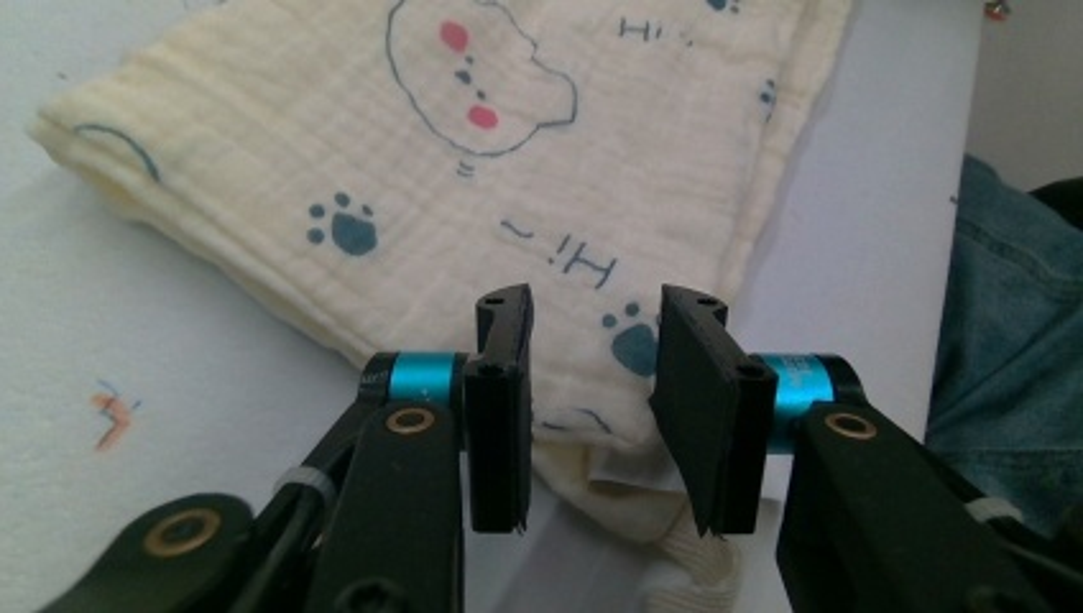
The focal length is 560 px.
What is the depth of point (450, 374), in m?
0.08
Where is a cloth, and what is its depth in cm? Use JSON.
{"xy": [512, 167], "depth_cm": 13.2}
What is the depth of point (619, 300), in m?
0.11
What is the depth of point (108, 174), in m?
0.09
